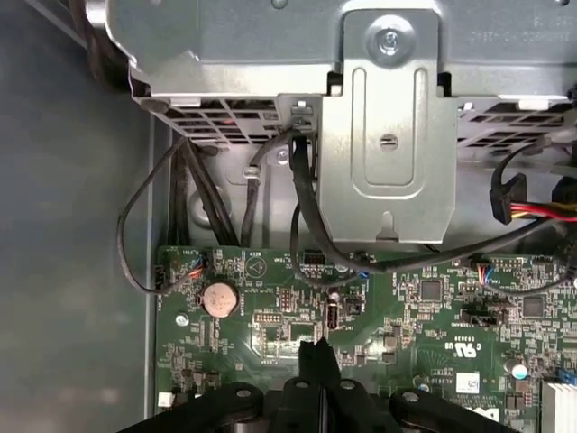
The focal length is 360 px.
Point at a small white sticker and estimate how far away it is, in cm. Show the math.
Position in the image: (467, 381)
Opposite edges: (456, 383), (479, 383)
Size in pixels = 479 − 456 = 23 px
True size ≈ 1.3 cm
Distance = focal length × true size / size in pixels = 360 × 1.3 / 23 = 20.3 cm
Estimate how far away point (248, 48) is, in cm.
13.1
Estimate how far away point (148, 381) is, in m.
0.210
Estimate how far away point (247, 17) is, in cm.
13.0
